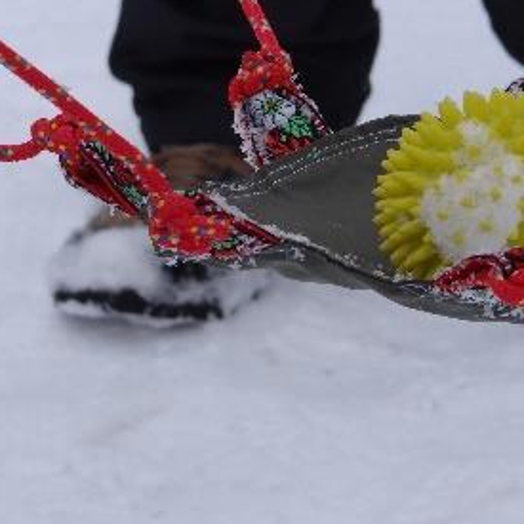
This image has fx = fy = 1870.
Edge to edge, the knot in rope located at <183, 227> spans 2.6 cm.
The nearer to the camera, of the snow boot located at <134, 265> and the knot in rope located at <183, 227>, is the knot in rope.
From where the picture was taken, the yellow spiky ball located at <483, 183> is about 73.4 cm away.
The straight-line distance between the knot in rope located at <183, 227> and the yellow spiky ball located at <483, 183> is 13.1 cm.
